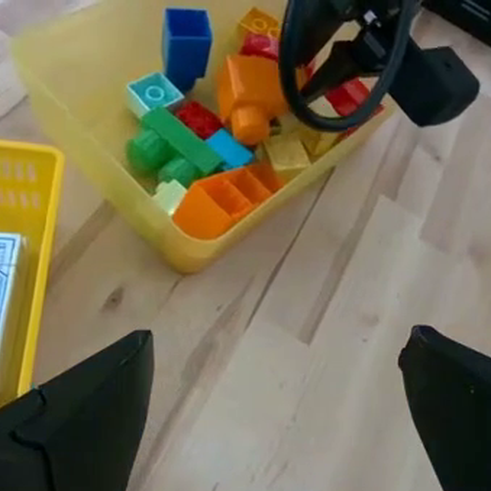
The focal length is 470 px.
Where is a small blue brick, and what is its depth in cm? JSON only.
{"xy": [223, 144], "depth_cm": 33.3}
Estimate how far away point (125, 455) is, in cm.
8.7
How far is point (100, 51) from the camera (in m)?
0.344
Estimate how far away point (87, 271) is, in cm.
30.6
